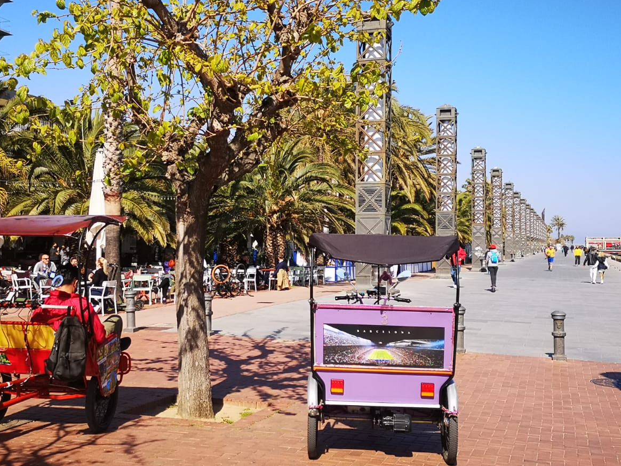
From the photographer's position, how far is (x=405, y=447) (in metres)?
7.28

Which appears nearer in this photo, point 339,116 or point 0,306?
point 339,116

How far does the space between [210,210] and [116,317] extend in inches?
777

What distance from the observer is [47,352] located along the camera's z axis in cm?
709

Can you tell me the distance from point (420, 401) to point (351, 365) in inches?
27.9

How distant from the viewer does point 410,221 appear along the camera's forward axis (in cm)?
4512

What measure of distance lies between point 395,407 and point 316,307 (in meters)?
1.17

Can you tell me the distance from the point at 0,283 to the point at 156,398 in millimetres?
11778

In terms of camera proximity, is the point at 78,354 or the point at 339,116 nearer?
the point at 78,354

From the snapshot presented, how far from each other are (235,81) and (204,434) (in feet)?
12.2

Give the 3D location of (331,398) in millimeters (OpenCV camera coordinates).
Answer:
(194, 1538, 6747)

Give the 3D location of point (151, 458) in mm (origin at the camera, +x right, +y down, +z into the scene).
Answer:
(-1454, 2057, 6568)

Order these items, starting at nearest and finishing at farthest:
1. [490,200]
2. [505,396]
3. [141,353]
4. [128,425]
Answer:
[128,425], [505,396], [141,353], [490,200]

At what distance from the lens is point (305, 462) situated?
660 centimetres

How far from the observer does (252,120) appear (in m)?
7.84

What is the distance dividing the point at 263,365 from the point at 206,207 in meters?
4.26

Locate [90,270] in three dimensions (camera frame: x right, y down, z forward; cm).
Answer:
(-595, 102, 1922)

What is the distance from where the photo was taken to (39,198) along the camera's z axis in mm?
23043

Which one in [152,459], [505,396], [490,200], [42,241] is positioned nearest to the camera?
[152,459]

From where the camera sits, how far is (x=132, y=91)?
7.93 m

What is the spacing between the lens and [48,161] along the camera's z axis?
24765 millimetres

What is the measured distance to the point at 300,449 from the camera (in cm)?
702

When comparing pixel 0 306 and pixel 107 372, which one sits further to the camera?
pixel 0 306
